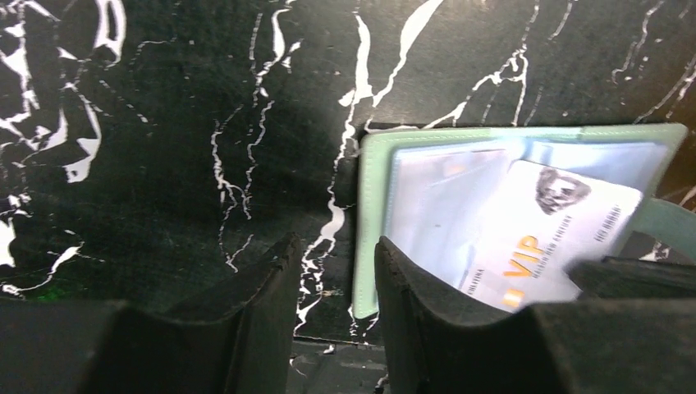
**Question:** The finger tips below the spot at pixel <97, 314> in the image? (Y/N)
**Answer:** N.

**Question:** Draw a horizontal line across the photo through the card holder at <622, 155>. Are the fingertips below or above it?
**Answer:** In the photo, the fingertips are below the card holder at <622, 155>.

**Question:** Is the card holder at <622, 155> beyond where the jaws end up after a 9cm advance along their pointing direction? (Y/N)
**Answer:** N

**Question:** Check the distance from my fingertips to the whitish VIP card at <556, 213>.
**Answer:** Around 10.7cm to the whitish VIP card at <556, 213>.

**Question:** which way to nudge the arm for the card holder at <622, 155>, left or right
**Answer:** Right.

